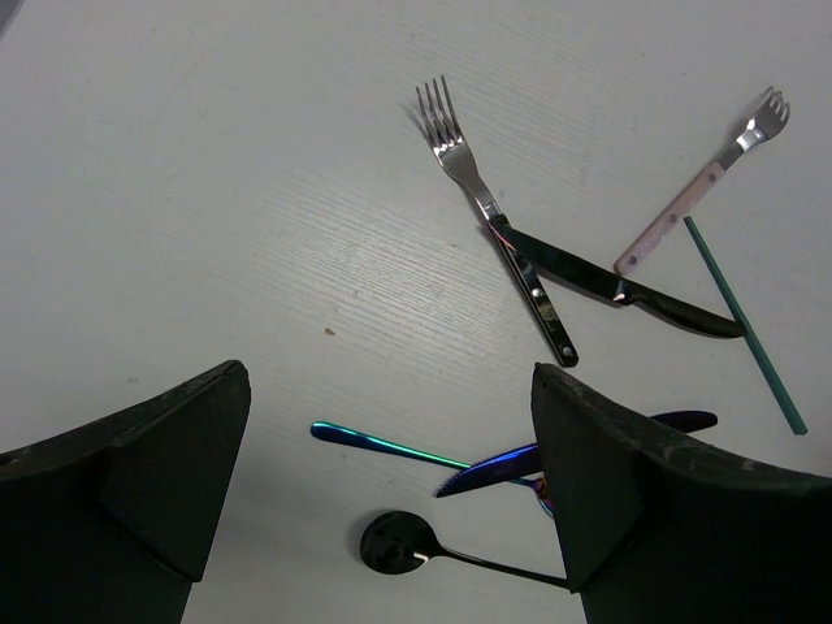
Along the gripper's pointing direction, would the black knife seen at 564,265 lie beyond a 10 cm advance? Yes
lateral delta fingertips to the black knife seen at 564,265 Right by 11.4 cm
Is the silver fork seen at 763,126 within a radius of 80 cm around the gripper fingertips? Yes
How far am I from the black-bowled spoon seen at 399,542, measured at the fingertips? Approximately 20.4 cm
